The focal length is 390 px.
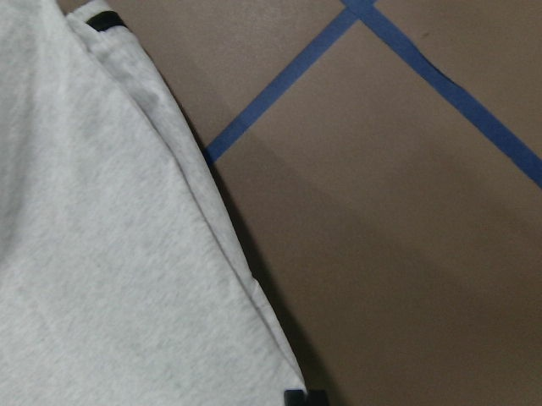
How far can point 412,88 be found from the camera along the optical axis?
0.210 metres

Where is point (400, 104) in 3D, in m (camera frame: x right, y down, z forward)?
(0.069, -0.052, 0.211)

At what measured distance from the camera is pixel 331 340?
0.212m

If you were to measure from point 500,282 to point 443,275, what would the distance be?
0.027 meters

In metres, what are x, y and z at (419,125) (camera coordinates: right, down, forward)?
(0.078, -0.040, 0.208)

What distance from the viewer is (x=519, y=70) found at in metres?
0.198

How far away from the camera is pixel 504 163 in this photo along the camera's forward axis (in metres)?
0.198

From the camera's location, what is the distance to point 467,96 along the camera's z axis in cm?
20.3

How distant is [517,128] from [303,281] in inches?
5.32

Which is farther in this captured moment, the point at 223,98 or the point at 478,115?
the point at 223,98

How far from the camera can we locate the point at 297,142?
222 mm

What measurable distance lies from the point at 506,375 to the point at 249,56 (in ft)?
0.720

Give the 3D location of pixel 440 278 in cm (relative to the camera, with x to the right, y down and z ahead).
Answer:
(8.7, 4.0, 20.2)

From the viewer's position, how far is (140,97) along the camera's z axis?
0.758 ft

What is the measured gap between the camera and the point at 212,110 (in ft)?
0.767

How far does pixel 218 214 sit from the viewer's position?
0.210m

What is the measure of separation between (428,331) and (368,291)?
35mm

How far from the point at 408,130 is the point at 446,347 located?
11.4 cm

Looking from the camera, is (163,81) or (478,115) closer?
(478,115)

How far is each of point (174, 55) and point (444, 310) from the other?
0.698ft
